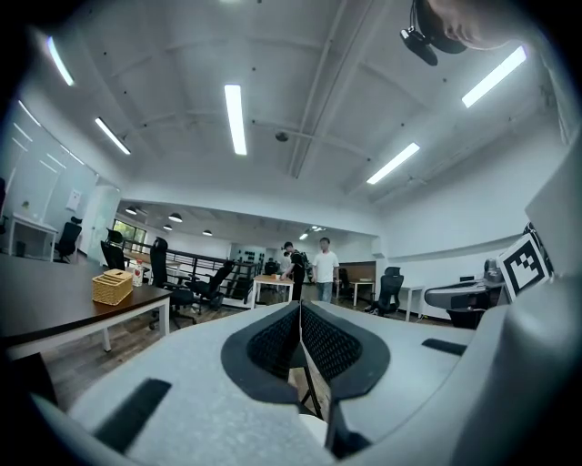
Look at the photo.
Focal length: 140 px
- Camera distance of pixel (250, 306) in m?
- Approximately 2.60 m
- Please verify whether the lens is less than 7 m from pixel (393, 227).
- Yes
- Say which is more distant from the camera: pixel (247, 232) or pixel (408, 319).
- Pixel (247, 232)
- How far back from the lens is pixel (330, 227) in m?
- Approximately 3.38 m
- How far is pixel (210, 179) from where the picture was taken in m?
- Approximately 3.06 m
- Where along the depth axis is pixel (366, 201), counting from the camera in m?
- Approximately 3.79 m
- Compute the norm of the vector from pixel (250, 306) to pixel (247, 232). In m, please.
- Approximately 3.11 m
